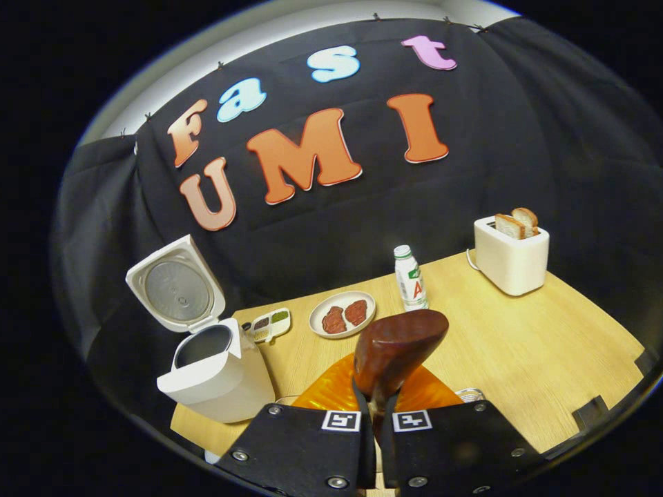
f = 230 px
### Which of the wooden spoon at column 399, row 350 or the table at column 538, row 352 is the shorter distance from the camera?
wooden spoon

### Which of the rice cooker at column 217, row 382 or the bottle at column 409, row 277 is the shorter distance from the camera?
rice cooker

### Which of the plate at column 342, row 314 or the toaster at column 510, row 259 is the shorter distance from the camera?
toaster

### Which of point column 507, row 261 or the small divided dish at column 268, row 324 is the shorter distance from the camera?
point column 507, row 261

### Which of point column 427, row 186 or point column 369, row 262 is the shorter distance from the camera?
point column 427, row 186

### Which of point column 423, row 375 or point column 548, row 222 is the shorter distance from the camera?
point column 423, row 375

